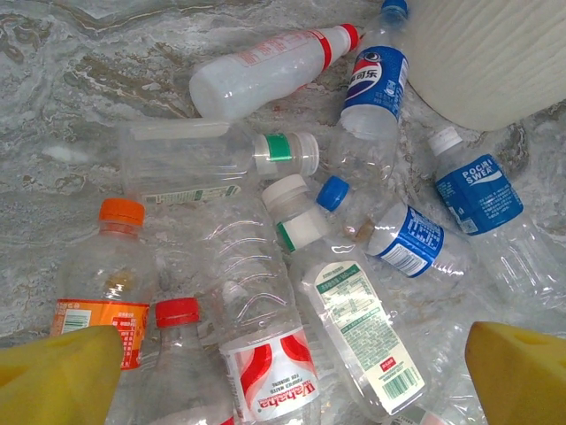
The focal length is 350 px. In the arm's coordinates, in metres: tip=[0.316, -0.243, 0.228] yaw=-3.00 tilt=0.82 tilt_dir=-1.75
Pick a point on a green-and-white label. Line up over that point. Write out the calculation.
Green-and-white label: pixel (363, 336)
Where the gripper would land: (215, 334)
Error right in the image ≈ 0.112 m
Error up in the image ≈ -0.003 m
Image right, in the arm's axes = (cos(yaw), sin(yaw)) = (cos(-3.00), sin(-3.00)) = (-0.990, -0.141)
Image up, in the arm's axes = (-sin(yaw), cos(yaw)) = (0.141, -0.990)
Move = error right · image right + error up · image up = 0.112 · (-0.990, -0.141) + (-0.003) · (0.141, -0.990) = (-0.111, -0.013) m
Goal = tip + move = (0.316, -0.243) + (-0.111, -0.013) = (0.205, -0.256) m
Length of the move = √((-0.111)² + (-0.013)²) = 0.112 m
Lined up to begin with (within 0.02 m)? 0.112 ≥ 0.02, so no
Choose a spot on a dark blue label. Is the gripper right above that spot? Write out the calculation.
Dark blue label: pixel (375, 81)
Where the gripper would land: (215, 334)
Error right in the image ≈ 0.135 m
Error up in the image ≈ 0.231 m
Image right, in the arm's axes = (cos(yaw), sin(yaw)) = (cos(-3.00), sin(-3.00)) = (-0.990, -0.141)
Image up, in the arm's axes = (-sin(yaw), cos(yaw)) = (0.141, -0.990)
Move = error right · image right + error up · image up = 0.135 · (-0.990, -0.141) + 0.231 · (0.141, -0.990) = (-0.101, -0.248) m
Goal = tip + move = (0.316, -0.243) + (-0.101, -0.248) = (0.215, -0.491) m
Length of the move = √((-0.101)² + (-0.248)²) = 0.268 m
Lined up (within 0.02 m)? 0.268 ≥ 0.02, so no
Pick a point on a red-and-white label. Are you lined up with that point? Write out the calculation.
Red-and-white label: pixel (261, 373)
Where the gripper would land: (215, 334)
Error right in the image ≈ 0.029 m
Error up in the image ≈ -0.024 m
Image right, in the arm's axes = (cos(yaw), sin(yaw)) = (cos(-3.00), sin(-3.00)) = (-0.990, -0.141)
Image up, in the arm's axes = (-sin(yaw), cos(yaw)) = (0.141, -0.990)
Move = error right · image right + error up · image up = 0.029 · (-0.990, -0.141) + (-0.024) · (0.141, -0.990) = (-0.032, 0.020) m
Goal = tip + move = (0.316, -0.243) + (-0.032, 0.020) = (0.284, -0.223) m
Length of the move = √((-0.032)² + 0.020²) = 0.038 m
Lined up (within 0.02 m)? 0.038 ≥ 0.02, so no
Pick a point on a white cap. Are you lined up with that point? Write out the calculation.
White cap: pixel (445, 140)
Where the gripper would land: (215, 334)
Error right in the image ≈ 0.226 m
Error up in the image ≈ 0.193 m
Image right, in the arm's axes = (cos(yaw), sin(yaw)) = (cos(-3.00), sin(-3.00)) = (-0.990, -0.141)
Image up, in the arm's axes = (-sin(yaw), cos(yaw)) = (0.141, -0.990)
Move = error right · image right + error up · image up = 0.226 · (-0.990, -0.141) + 0.193 · (0.141, -0.990) = (-0.197, -0.223) m
Goal = tip + move = (0.316, -0.243) + (-0.197, -0.223) = (0.119, -0.466) m
Length of the move = √((-0.197)² + (-0.223)²) = 0.298 m
Lined up (within 0.02 m)? 0.298 ≥ 0.02, so no
